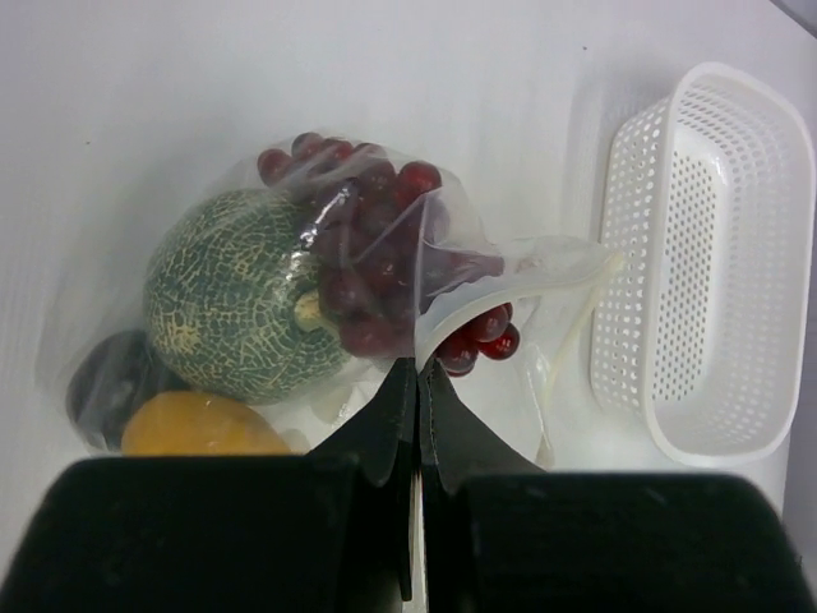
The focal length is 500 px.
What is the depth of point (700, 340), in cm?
56.0
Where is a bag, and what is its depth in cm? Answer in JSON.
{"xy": [336, 258], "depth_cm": 22.4}
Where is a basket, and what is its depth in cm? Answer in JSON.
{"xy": [698, 328], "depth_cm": 55.9}
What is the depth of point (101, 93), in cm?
29.5
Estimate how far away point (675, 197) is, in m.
0.534
